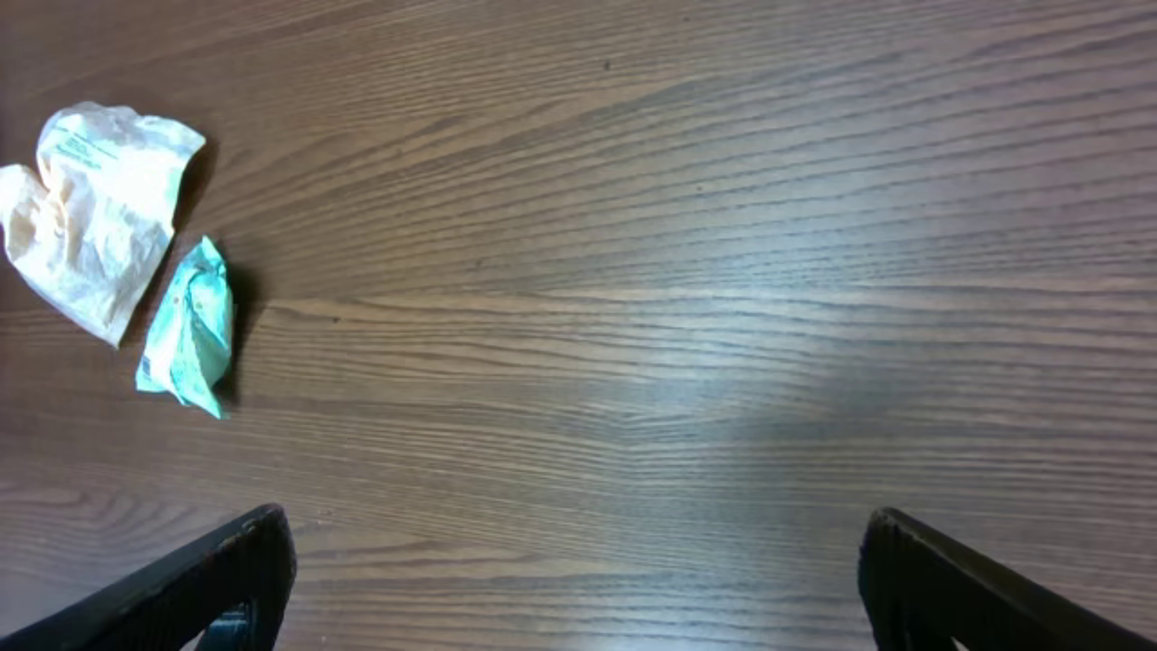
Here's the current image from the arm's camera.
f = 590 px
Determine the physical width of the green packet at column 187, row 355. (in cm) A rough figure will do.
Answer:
Around 5 cm, I'd say.
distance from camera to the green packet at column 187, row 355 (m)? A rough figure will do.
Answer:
It's about 0.42 m away.
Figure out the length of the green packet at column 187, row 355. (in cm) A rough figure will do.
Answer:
Roughly 11 cm.
